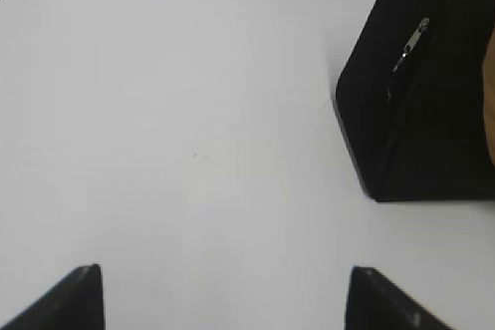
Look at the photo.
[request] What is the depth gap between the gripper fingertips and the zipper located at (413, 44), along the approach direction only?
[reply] 27.7 centimetres
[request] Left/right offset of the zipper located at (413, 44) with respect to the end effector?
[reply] 14.5 centimetres to the right
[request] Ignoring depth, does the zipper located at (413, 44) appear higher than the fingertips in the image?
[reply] yes
